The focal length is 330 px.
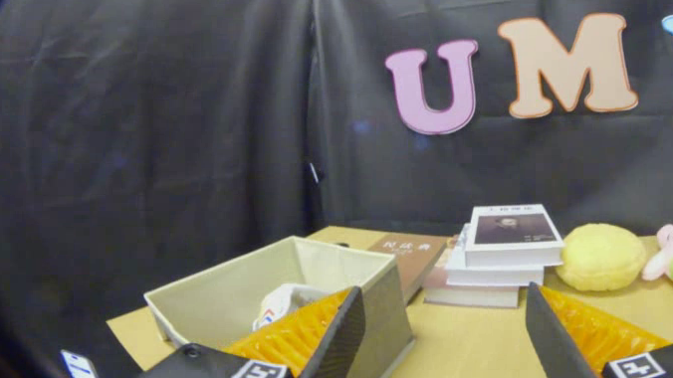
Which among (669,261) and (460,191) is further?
(460,191)

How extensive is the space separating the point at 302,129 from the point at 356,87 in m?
0.259

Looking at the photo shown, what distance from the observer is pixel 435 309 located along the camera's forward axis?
19.22 inches

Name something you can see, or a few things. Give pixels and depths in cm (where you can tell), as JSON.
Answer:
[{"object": "brown book", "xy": [413, 256], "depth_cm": 64.6}, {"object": "box", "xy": [279, 301]}]

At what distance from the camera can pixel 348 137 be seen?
1138mm

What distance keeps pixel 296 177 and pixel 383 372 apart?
33.90 inches

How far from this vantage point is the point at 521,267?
1.454 feet

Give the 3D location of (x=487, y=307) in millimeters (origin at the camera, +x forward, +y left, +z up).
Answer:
(459, -228, -229)

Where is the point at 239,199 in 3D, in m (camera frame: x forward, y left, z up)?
(1.015, 0.315, -0.041)

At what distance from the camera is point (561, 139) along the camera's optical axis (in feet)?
2.291

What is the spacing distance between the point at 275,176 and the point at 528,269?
2.833ft

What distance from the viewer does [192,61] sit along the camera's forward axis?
865mm

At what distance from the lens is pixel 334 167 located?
1164mm

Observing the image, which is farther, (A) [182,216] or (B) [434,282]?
(A) [182,216]

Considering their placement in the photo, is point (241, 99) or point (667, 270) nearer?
point (667, 270)

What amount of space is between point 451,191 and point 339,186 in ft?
1.332

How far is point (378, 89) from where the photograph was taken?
104.1cm

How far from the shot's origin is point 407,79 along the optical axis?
963 mm
